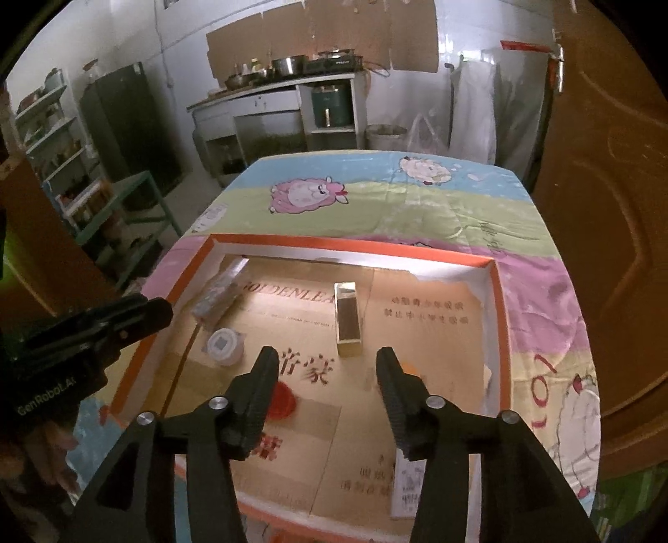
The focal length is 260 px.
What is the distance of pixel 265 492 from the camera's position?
13.2cm

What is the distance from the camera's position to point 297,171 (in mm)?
422

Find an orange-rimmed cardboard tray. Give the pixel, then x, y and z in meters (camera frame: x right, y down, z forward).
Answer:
[354,244], at (0.023, -0.037, 0.231)

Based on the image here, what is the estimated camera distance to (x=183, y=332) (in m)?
0.22

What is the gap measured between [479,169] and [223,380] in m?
0.49

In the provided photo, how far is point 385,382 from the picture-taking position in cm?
9.8

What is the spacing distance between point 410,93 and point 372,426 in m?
1.95

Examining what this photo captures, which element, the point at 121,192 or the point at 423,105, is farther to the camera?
the point at 423,105

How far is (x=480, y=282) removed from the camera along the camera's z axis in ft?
0.67

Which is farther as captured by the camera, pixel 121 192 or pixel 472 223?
pixel 121 192

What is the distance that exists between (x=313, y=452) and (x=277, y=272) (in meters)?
0.17

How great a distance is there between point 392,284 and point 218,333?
0.520 feet

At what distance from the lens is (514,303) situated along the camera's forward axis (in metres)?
0.20

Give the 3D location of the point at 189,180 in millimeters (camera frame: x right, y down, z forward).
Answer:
(-1434, -1083, 2199)

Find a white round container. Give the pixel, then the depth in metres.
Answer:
(224, 345), 0.194 metres

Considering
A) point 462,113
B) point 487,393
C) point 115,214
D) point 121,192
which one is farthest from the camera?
point 115,214

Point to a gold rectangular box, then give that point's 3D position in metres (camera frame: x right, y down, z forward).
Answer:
(347, 320), at (0.013, 0.025, 0.188)

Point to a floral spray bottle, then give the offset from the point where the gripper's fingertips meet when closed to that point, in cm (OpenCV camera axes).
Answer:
(217, 293), offset (-10.4, -3.0, 9.2)

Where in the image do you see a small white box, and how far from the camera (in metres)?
(406,485), 0.118 metres

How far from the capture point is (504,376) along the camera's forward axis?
0.458 ft

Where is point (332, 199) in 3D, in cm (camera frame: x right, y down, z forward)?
(0.4, -11.9, 34.1)

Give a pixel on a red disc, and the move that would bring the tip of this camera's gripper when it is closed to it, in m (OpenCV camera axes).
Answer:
[280, 403], offset (-0.034, 0.044, 0.032)

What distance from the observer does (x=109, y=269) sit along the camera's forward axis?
1.15 m
